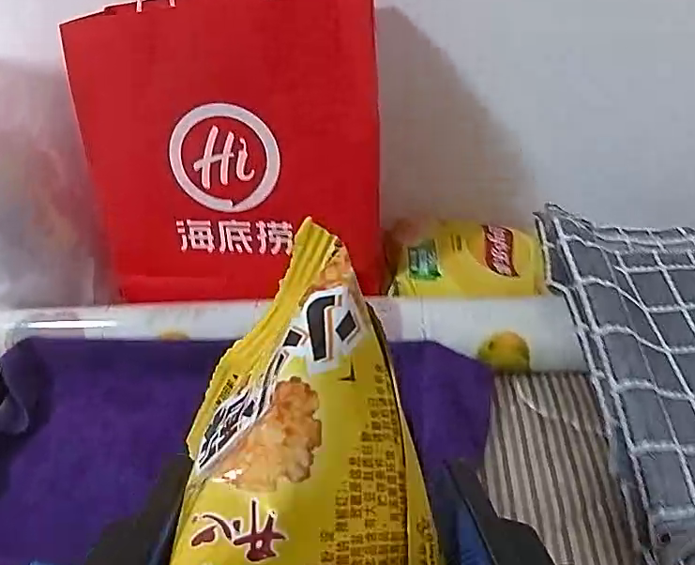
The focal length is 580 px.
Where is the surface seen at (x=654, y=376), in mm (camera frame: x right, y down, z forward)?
(207, 60, 346)

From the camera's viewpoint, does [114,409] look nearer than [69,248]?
Yes

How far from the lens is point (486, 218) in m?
0.543

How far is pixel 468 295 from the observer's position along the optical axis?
46.3 cm

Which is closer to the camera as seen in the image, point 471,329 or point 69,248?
point 471,329

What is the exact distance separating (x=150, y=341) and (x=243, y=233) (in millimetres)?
109

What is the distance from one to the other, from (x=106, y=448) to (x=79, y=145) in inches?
11.68

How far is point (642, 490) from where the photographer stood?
0.287 m

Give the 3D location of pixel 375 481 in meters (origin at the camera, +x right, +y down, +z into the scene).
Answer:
(0.005, 0.031, 0.086)

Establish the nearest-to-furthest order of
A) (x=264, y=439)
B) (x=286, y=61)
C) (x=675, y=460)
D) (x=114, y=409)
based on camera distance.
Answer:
(x=264, y=439)
(x=675, y=460)
(x=286, y=61)
(x=114, y=409)

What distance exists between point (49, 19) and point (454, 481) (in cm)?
53.2

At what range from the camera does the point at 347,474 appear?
0.085 meters

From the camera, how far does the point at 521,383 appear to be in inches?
16.73

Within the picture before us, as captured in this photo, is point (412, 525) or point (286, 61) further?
point (286, 61)

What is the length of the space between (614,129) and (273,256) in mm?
333

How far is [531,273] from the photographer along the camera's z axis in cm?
49.1

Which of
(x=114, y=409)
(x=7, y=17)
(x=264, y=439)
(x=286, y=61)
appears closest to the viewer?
(x=264, y=439)

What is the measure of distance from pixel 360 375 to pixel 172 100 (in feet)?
1.144

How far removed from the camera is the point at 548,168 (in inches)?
20.16

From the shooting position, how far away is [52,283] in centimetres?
46.1

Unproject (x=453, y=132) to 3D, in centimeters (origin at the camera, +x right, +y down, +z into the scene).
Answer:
(9.5, -13.5, 50.2)

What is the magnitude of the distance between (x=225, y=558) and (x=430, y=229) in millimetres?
463

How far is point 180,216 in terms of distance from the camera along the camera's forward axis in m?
0.439
